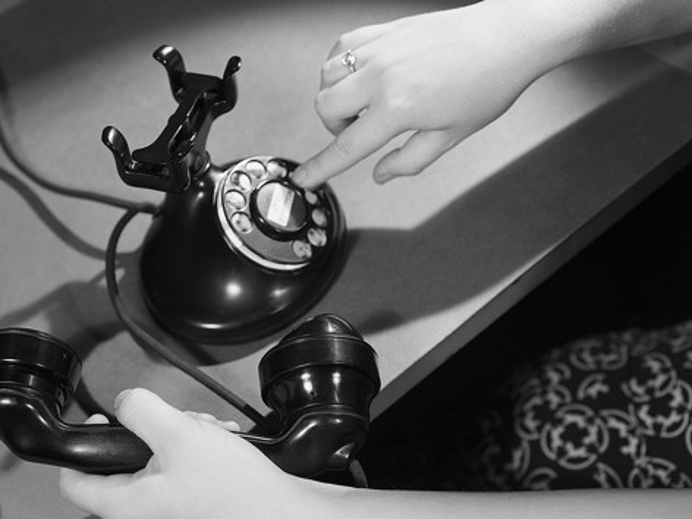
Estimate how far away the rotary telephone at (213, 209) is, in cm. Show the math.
Opposite edges: (168, 45), (248, 342)
Actual size parallel to the image plane ~ 21.7 cm
Apparent size = sqrt((248 - 168)**2 + (342 - 45)**2) = 308 px
Focal length ~ 1010 px
Distance = focal length * actual size / apparent size = 1010 * 21.7 / 308 = 71.2 cm
